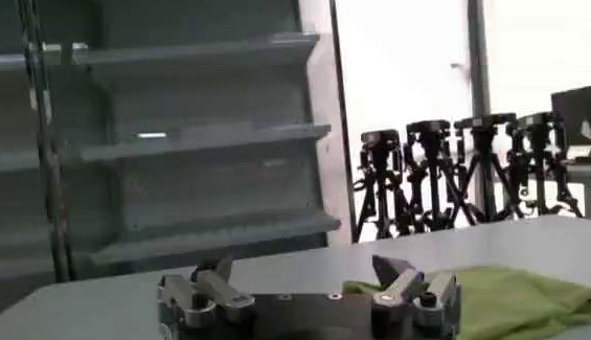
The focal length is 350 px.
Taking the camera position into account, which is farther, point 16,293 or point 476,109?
point 476,109

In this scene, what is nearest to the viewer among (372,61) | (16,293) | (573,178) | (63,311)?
(63,311)

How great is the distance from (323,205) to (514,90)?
141.3 centimetres

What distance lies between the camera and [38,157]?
3.480ft

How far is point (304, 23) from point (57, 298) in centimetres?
149.6

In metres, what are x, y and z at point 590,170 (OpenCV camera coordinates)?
(1.313, 0.000, 1.580)

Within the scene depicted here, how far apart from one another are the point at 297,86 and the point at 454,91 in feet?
3.275

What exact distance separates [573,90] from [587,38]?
0.475 m

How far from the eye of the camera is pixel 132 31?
5.076 feet

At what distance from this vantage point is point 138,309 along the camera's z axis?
529 mm

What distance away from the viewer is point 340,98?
1180mm

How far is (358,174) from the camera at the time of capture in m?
1.736

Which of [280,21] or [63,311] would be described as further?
[280,21]

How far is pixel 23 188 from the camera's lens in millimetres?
1441

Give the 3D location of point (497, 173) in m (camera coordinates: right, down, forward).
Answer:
(0.937, 0.015, 1.632)

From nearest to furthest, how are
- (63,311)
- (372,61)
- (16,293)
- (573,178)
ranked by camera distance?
(63,311), (16,293), (573,178), (372,61)

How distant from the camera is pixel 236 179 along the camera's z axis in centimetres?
159.2

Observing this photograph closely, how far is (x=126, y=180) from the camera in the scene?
1.504 metres

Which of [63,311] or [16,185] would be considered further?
[16,185]

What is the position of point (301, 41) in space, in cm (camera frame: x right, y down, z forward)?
(2.2, -47.5, 128.6)

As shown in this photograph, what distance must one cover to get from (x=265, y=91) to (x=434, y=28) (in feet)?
3.623

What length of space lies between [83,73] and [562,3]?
8.665 feet

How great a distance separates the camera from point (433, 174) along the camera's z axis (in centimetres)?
156.6
